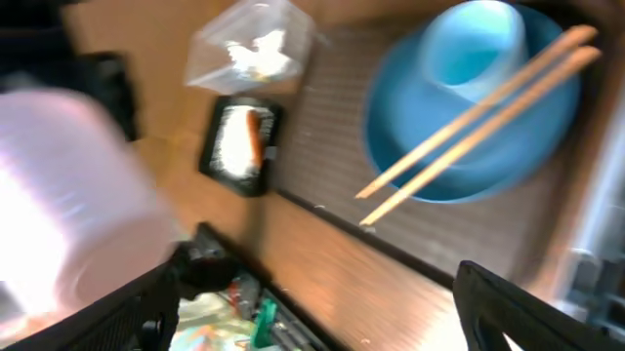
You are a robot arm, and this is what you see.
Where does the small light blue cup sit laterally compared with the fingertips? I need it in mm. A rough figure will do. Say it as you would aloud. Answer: Right by one hundred sixty-one millimetres
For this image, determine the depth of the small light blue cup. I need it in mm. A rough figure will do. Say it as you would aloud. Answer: Three hundred twelve millimetres
